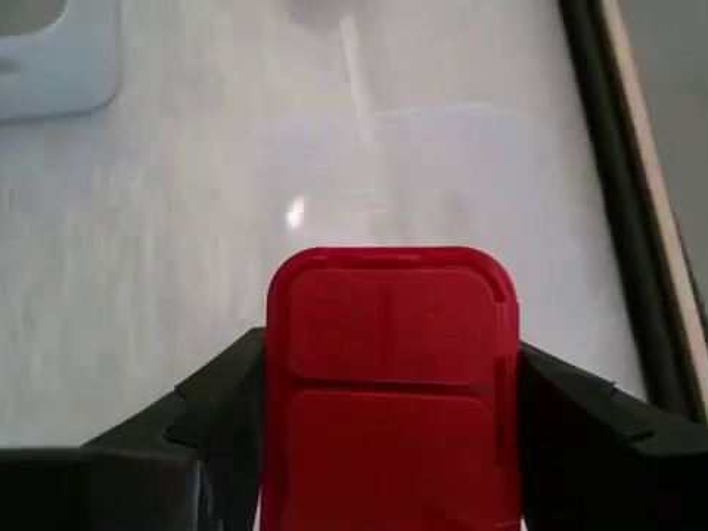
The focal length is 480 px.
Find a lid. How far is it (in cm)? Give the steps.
Pixel: (391, 354)
Endpoints: (267, 389), (515, 389)
Apparent size = 515 - 267 = 248 px
Physical size ≈ 4.6 cm
Depth = focal length × physical size / apparent size = 480 × 4.6 / 248 = 8.9 cm
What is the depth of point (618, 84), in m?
0.337
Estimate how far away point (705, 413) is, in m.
0.280
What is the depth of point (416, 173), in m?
0.324
